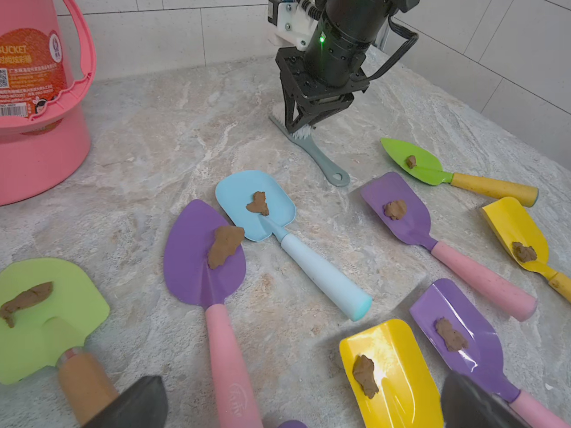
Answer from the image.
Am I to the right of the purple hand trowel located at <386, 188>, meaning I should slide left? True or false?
false
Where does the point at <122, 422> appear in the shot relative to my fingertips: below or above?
below
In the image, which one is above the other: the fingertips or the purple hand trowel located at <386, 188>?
the purple hand trowel located at <386, 188>
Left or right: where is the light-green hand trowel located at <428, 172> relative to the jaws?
right
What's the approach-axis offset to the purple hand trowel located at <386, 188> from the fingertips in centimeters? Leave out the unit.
27.3
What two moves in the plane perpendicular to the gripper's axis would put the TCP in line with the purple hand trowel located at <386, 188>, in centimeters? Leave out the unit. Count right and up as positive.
9.8, -4.7
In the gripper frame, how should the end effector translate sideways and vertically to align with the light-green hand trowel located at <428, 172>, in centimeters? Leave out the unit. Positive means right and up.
17.2, -4.9
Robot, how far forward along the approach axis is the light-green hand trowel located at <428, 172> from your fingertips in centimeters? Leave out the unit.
33.5
